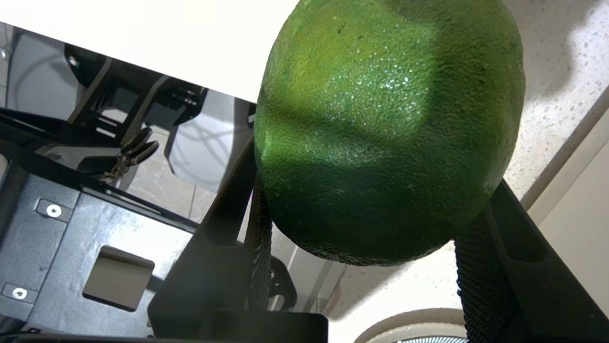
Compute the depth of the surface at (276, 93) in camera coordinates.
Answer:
7.9 cm.
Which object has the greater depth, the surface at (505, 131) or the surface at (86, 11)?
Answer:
The surface at (86, 11).
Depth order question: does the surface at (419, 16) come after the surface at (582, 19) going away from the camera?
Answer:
Nope.
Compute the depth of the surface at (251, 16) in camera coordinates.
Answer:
22.3 cm.
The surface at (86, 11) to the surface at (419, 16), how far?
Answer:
24.1 cm.
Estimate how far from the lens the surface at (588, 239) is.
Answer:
21.3 cm.
